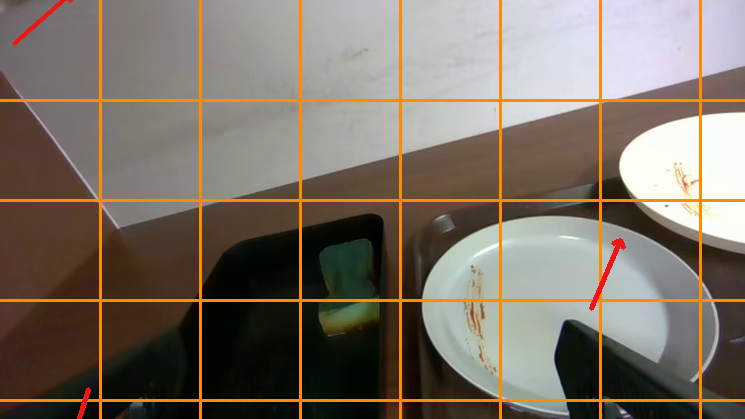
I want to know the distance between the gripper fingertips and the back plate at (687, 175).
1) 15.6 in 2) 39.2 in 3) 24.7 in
1

